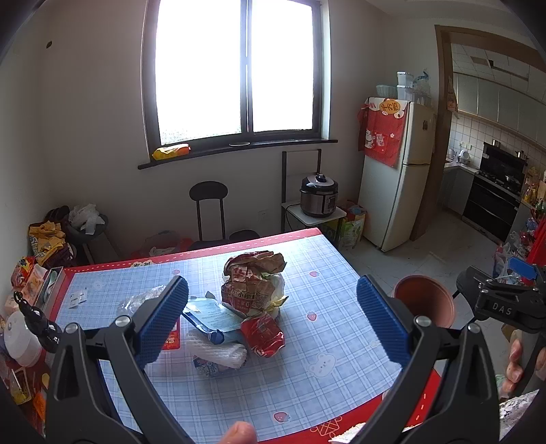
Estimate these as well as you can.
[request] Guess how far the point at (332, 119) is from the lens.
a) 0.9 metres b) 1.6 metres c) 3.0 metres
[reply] b
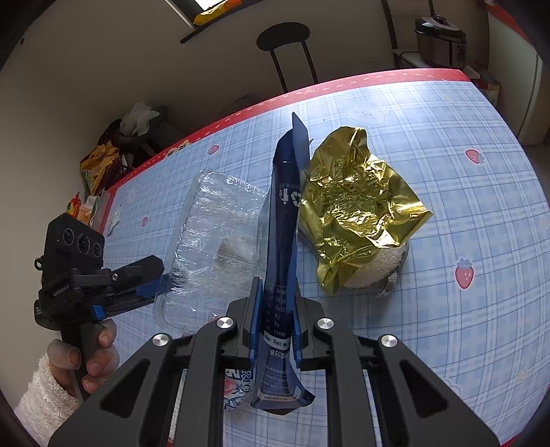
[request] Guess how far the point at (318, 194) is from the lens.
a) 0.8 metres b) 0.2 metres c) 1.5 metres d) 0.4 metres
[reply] b
